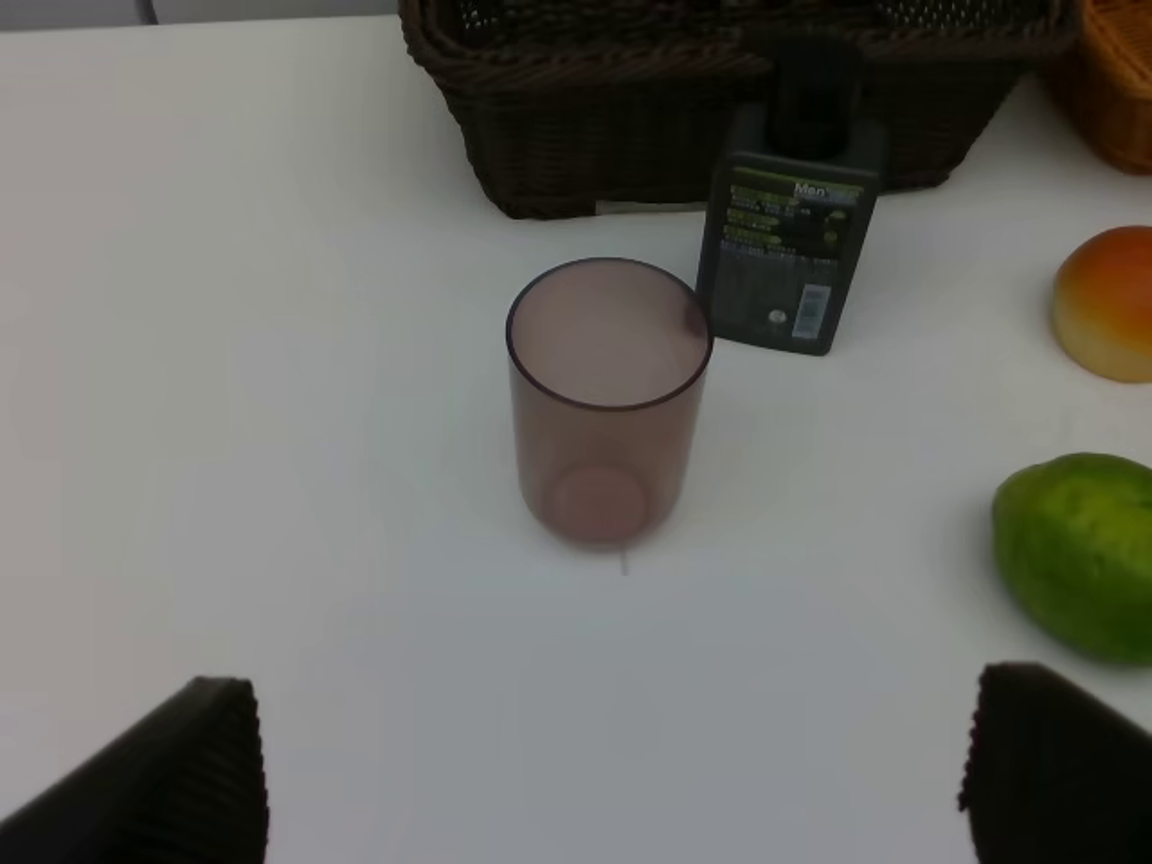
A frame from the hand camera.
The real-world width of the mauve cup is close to 61 millimeters.
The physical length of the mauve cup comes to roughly 106 millimeters.
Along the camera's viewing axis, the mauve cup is 389 millimeters out.
